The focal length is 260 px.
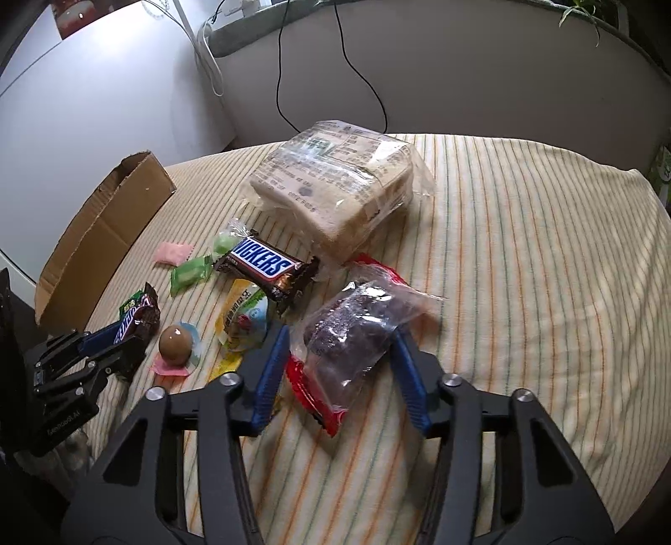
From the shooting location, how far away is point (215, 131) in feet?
1.833

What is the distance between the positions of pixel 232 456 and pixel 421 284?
0.118m

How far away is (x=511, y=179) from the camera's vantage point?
0.511 ft

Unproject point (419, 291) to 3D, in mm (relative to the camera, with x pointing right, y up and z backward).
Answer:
(40, -13, -120)

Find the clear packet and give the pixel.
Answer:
(352, 330)

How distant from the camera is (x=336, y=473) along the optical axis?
0.291 ft

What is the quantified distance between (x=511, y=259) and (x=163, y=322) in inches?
9.51

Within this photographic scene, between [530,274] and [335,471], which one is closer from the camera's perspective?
[335,471]

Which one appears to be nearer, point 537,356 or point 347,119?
point 537,356

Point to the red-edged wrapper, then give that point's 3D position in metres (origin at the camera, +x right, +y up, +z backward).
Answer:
(312, 398), at (-0.011, -0.059, -0.103)

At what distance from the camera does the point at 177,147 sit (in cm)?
46.9

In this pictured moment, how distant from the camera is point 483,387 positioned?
95 mm

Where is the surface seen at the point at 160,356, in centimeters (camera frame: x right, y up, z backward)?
(-12.4, -6.4, -14.2)

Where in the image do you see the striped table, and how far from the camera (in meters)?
(524,273), 0.118 meters

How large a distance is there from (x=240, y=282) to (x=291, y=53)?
1.663 ft

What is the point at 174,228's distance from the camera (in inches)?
8.81

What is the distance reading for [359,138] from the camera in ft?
0.504

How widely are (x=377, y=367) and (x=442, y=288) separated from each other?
0.176ft

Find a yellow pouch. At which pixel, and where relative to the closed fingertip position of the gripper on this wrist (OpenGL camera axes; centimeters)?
(241, 318), offset (-5.2, 0.8, 0.0)

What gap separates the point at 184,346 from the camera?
0.449 ft

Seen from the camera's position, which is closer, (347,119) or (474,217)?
(474,217)
